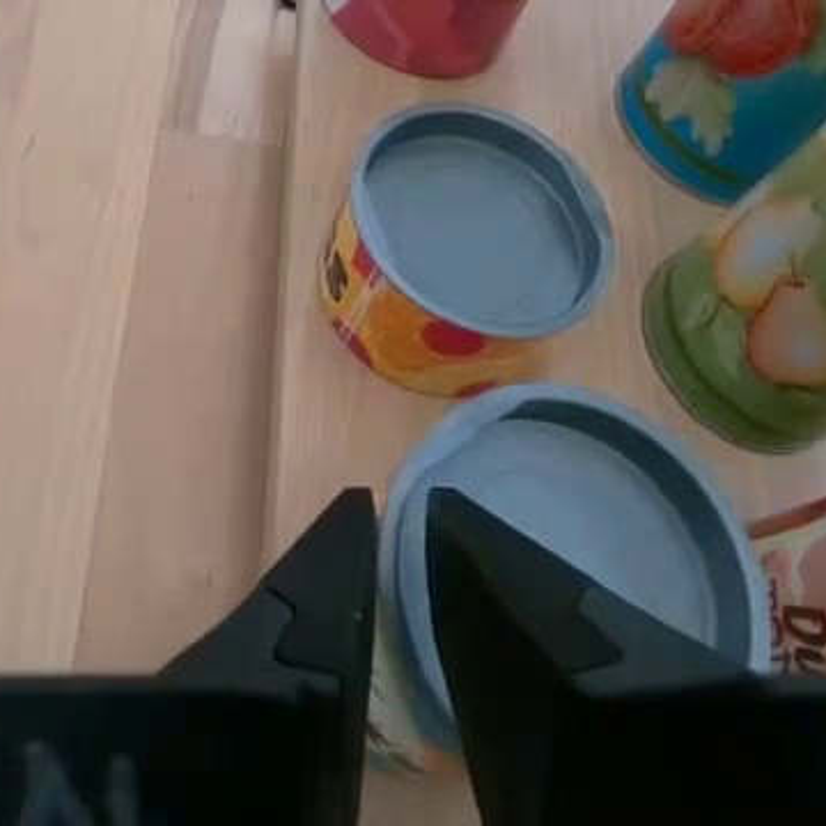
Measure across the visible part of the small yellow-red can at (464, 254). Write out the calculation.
Physical size: about 7.1 cm
Endpoints: (400, 384), (528, 127)
Size in the image = sqrt((528 - 400)^2 + (384 - 127)^2) = 287 px
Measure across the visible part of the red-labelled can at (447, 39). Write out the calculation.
Physical size: about 4.8 cm
Endpoints: (347, 39), (505, 39)
Size in the image = 505 - 347 = 158 px
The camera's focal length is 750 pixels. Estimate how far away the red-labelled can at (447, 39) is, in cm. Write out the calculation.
Distance = focal length * physical size / size in the image = 750 * 4.8 / 158 = 22.8 cm
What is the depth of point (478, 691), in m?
0.081
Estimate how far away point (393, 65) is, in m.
0.224
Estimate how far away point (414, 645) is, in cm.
10.5
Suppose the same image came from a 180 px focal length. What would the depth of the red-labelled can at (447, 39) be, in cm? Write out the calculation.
Distance = focal length * physical size / size in the image = 180 * 4.8 / 158 = 5.5 cm
